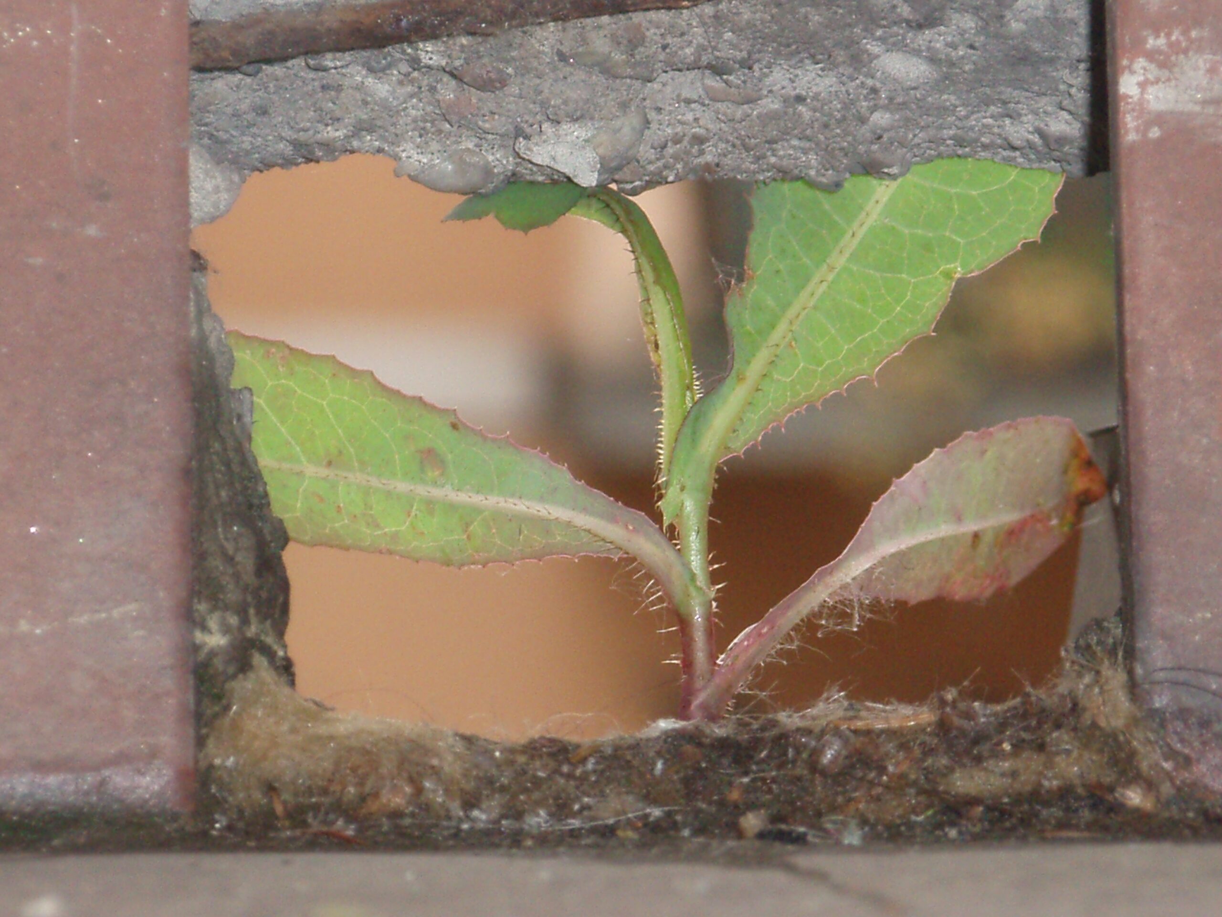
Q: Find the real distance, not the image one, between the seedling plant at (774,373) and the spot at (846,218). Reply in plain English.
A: The straight-line distance between the seedling plant at (774,373) and the spot at (846,218) is 1.5 centimetres.
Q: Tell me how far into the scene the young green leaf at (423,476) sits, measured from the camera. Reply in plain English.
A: In this image, the depth of the young green leaf at (423,476) is roughly 13.8 centimetres.
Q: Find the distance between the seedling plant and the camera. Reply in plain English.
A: The distance from the camera to the seedling plant is 14.0 centimetres.
